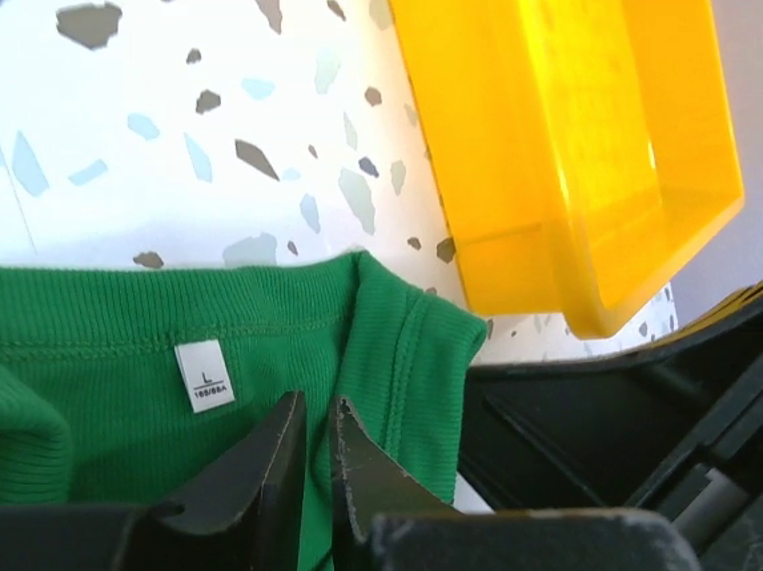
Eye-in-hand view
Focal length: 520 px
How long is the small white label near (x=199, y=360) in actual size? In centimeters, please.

1.8 cm

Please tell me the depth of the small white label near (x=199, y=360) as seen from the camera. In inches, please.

5.5 in

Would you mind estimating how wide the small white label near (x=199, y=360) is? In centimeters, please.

1.2 cm

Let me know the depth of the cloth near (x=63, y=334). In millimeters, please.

119 mm

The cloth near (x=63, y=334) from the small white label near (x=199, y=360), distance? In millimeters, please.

33 mm

